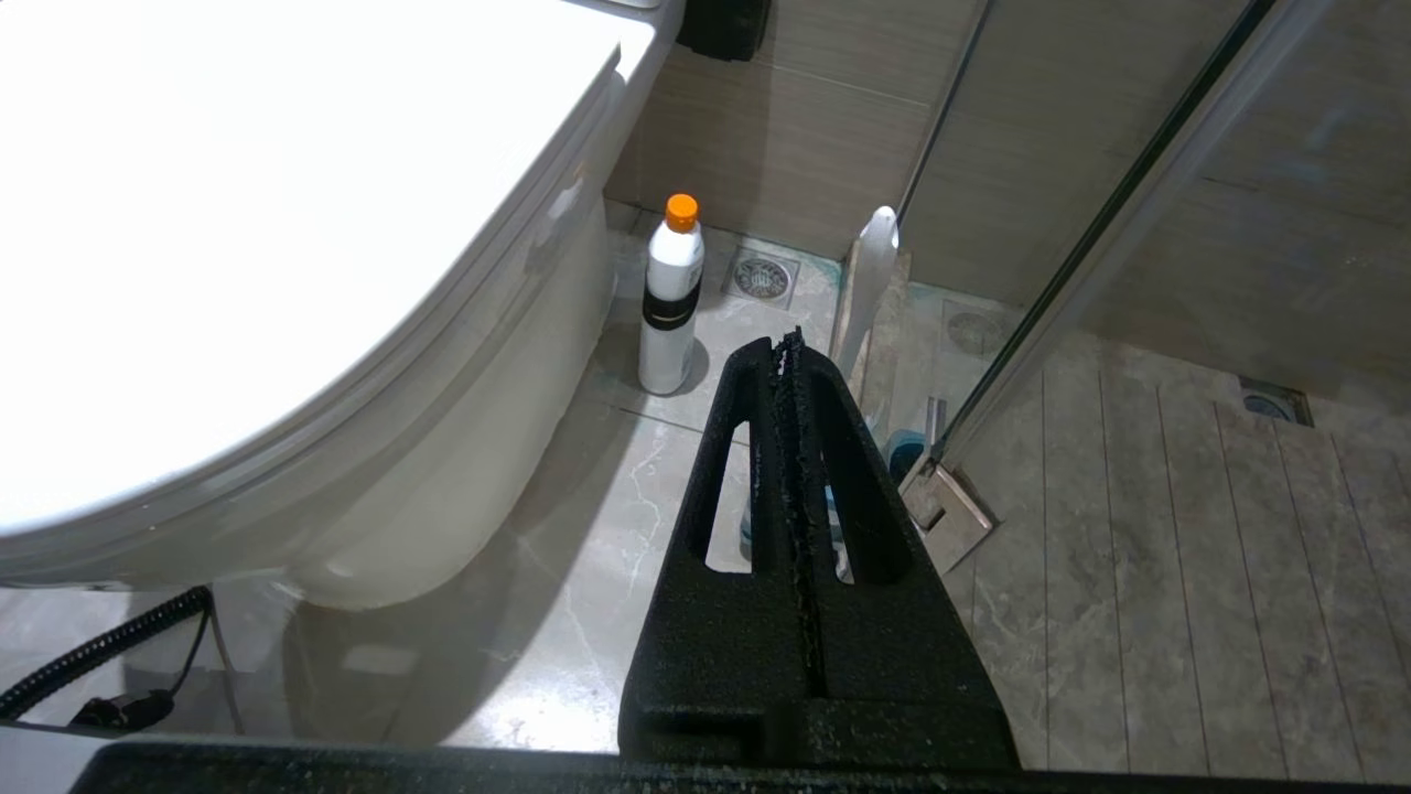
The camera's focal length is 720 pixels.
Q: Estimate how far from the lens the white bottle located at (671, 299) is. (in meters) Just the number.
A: 0.754
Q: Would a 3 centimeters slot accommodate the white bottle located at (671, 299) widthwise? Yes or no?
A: No
